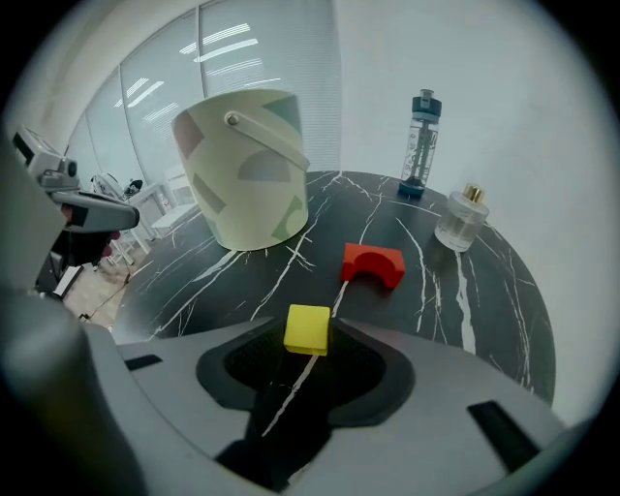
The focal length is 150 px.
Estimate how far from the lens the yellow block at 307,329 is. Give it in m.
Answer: 0.108
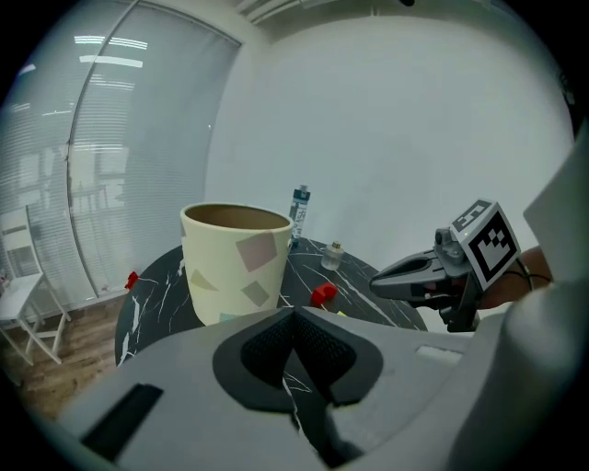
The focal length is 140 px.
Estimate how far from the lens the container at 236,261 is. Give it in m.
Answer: 0.151
